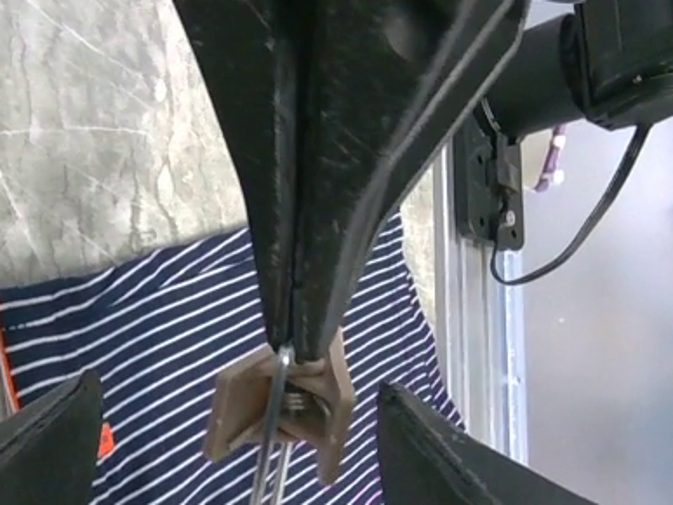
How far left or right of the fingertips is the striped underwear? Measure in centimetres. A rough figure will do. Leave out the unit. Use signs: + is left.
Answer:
4
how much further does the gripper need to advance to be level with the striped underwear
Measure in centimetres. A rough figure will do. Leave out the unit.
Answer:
8
